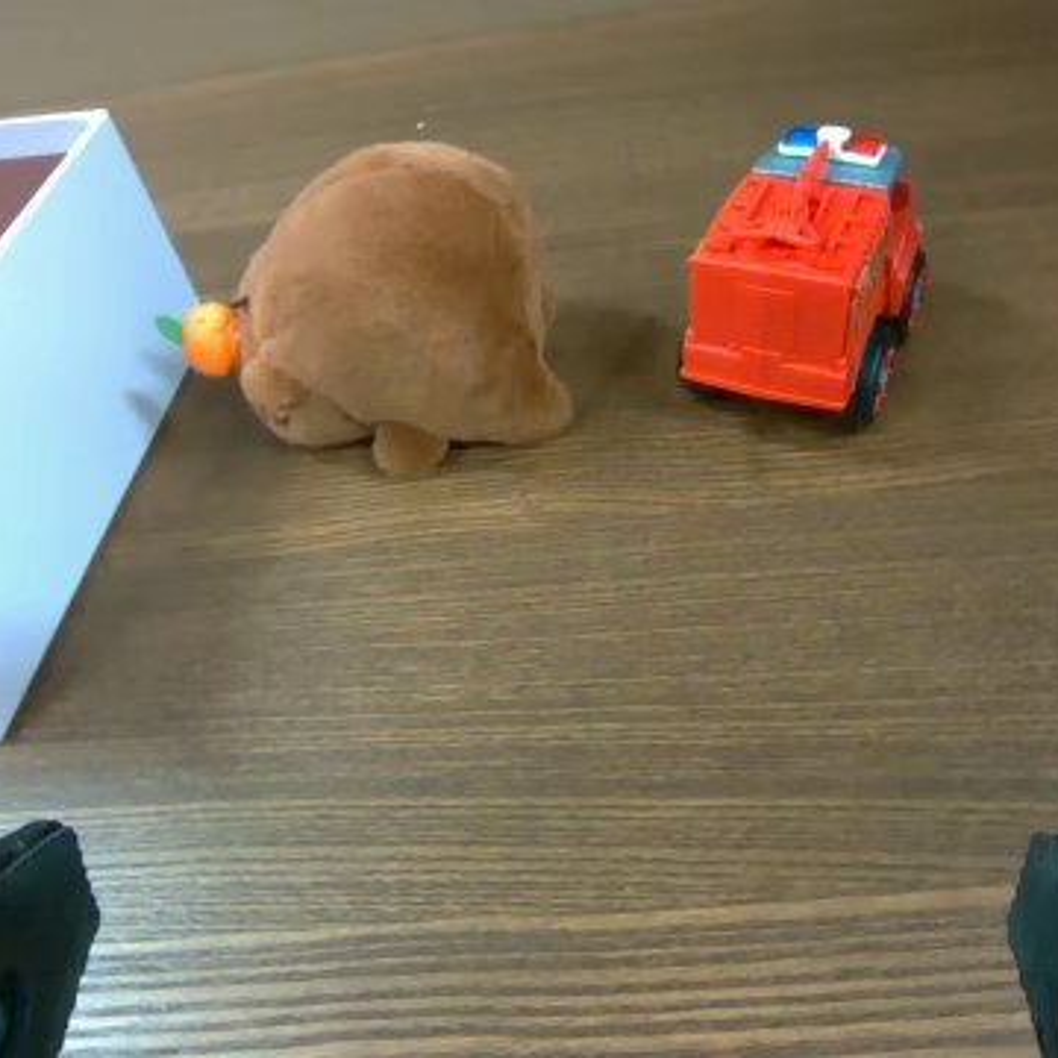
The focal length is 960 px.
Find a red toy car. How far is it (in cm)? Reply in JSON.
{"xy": [809, 277], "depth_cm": 25.2}
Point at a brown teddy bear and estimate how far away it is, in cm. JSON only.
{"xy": [377, 336], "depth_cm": 27.5}
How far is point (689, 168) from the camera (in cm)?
42.3
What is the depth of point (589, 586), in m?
0.278
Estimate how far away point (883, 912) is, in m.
0.208
